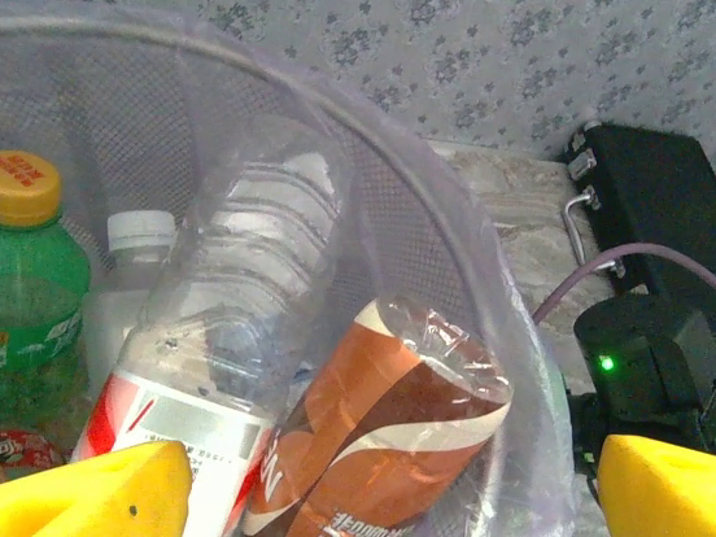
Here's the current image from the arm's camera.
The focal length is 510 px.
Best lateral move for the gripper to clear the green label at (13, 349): right.
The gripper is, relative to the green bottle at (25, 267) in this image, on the right.
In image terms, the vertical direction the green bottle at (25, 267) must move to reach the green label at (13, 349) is down.
